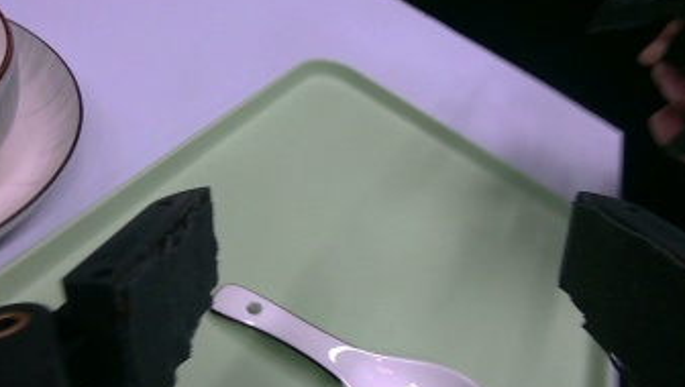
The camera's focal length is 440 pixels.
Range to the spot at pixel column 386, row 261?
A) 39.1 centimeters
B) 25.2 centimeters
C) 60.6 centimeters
B
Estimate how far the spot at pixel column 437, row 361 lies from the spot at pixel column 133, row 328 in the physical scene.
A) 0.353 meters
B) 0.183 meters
B
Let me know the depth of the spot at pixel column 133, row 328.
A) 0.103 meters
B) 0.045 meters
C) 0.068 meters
C
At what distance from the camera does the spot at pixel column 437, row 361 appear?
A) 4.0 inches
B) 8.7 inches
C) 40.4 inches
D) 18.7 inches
B
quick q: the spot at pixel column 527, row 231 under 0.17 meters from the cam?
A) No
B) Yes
A
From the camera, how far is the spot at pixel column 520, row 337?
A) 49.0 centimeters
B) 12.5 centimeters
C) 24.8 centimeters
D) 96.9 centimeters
C
